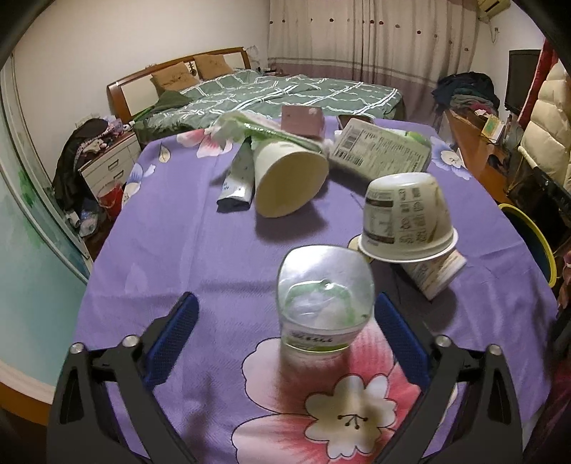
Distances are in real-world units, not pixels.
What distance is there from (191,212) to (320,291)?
8.00 inches

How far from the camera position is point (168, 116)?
4.033 feet

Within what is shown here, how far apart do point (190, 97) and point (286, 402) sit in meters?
2.021

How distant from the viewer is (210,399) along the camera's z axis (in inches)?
4.52

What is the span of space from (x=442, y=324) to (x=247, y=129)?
29.1 cm

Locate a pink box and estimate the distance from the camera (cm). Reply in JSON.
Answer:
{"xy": [302, 121], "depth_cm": 23.8}

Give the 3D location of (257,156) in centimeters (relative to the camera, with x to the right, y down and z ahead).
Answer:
(-2.9, -9.0, 24.0)

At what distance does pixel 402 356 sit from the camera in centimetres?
7.2

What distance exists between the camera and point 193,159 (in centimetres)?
33.8

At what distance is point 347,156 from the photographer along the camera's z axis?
254 mm

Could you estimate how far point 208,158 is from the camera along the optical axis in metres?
0.335

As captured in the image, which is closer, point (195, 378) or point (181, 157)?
point (195, 378)

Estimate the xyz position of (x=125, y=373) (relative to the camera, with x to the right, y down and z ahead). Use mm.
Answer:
(-50, 44, 46)

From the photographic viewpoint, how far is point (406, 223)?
13.7 cm

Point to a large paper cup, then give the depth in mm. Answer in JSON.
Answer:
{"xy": [289, 182], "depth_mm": 210}

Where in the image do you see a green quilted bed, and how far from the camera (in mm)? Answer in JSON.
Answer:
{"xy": [286, 93], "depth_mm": 1312}

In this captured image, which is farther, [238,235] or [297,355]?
[238,235]

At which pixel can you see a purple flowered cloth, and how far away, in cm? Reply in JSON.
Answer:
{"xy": [171, 250], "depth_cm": 20.8}

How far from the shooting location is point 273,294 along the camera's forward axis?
172 mm

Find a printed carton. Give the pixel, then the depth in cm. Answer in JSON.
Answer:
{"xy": [378, 150], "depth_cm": 23.5}

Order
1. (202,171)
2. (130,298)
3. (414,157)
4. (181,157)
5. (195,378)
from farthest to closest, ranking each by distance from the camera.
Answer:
(181,157) > (202,171) > (414,157) > (130,298) > (195,378)

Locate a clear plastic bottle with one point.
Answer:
[325, 300]

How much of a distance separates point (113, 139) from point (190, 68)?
1.176 m
